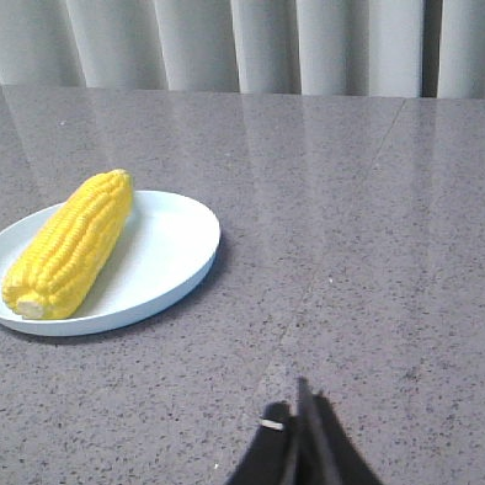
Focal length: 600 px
1. The corn @ 51,277 and the plate @ 163,255: which is further from the camera?
The plate.
2. Let's figure out how wide the corn @ 51,277 is. Answer in cm.
Roughly 4.9 centimeters.
